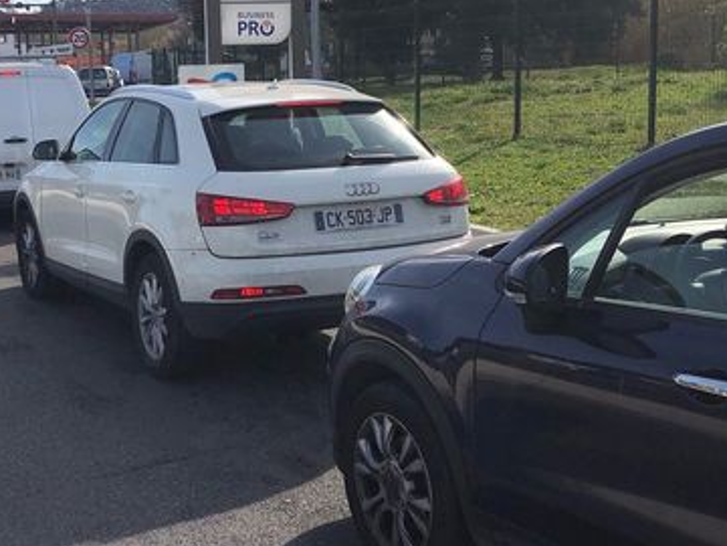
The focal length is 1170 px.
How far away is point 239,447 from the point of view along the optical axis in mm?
5670

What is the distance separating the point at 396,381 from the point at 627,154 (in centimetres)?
1072

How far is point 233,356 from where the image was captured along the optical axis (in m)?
7.29

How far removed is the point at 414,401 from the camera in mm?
4037

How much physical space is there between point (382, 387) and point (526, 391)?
0.81 m

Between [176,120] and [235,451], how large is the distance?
2083 mm

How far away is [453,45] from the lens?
1957 centimetres

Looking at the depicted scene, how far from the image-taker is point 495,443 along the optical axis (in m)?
3.66

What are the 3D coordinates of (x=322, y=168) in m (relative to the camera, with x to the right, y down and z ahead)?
(-0.22, -0.56, 6.34)

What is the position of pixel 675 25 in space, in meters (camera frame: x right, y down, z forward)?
(3.61, -2.88, 13.93)

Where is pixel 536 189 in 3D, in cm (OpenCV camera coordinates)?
(185, -91, 1288)

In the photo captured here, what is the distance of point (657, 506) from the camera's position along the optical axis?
10.1 ft

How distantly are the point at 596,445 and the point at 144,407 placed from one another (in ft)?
11.7

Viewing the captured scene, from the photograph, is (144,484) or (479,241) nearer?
(479,241)

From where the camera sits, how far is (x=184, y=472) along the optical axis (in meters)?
5.35

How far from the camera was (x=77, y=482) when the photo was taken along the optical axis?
206 inches

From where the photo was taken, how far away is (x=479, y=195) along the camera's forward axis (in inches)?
504

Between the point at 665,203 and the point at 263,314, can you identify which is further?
the point at 263,314

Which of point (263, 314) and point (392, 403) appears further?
point (263, 314)

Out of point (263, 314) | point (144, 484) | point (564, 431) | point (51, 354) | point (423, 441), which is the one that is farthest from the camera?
point (51, 354)

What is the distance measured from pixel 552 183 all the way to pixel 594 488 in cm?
1010

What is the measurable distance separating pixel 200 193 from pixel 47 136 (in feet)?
23.3

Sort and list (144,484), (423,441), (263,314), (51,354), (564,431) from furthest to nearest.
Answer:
(51,354), (263,314), (144,484), (423,441), (564,431)
